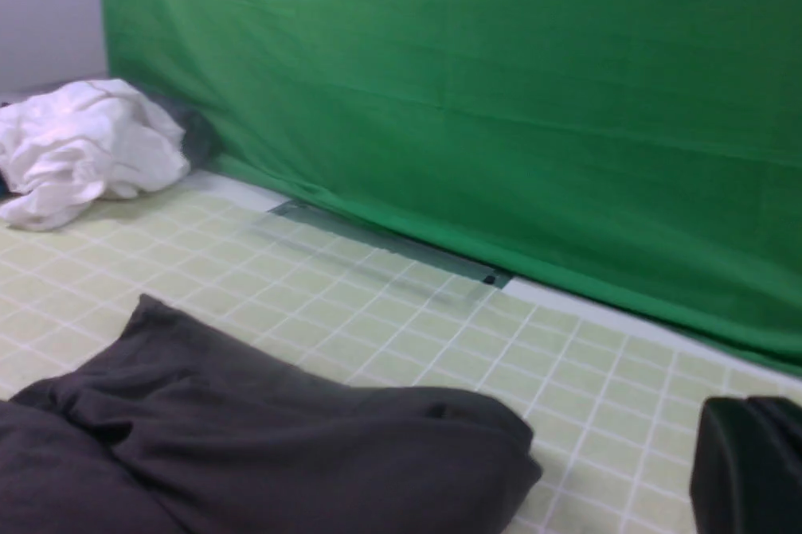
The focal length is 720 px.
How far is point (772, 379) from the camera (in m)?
0.69
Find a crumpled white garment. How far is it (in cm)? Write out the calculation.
Pixel: (84, 148)
Opposite edges: (3, 176), (171, 118)
Size in the image = √((171 − 3)² + (176 − 118)²) = 178 px
Real size ≈ 19.9 cm
Depth = focal length × real size ÷ size in the image = 720 × 19.9 ÷ 178 = 80.5 cm
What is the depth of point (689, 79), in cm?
67.1
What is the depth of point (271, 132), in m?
0.89
